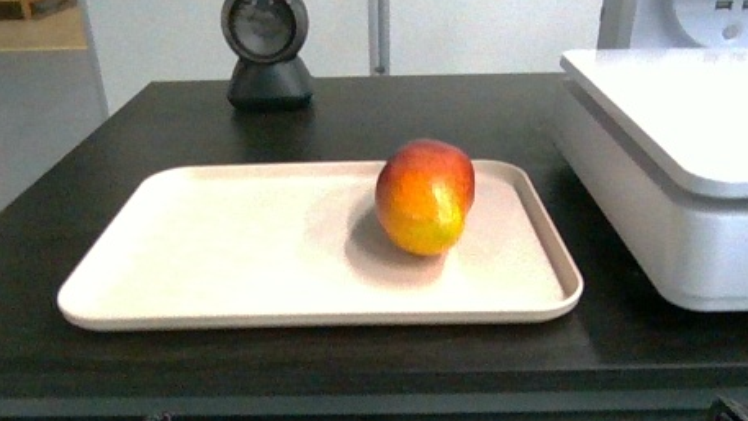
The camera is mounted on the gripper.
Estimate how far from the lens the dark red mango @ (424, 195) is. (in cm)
39.6 centimetres.

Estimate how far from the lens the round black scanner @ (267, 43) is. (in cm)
70.7 centimetres.

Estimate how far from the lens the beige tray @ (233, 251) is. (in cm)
44.1 centimetres.

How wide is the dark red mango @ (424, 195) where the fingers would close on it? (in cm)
6.0 centimetres.

